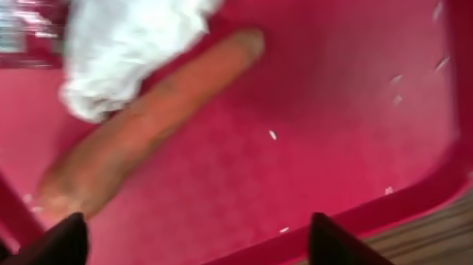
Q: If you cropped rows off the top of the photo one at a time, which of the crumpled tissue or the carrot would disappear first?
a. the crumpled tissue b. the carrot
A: a. the crumpled tissue
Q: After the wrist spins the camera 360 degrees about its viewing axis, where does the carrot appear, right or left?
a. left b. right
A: a. left
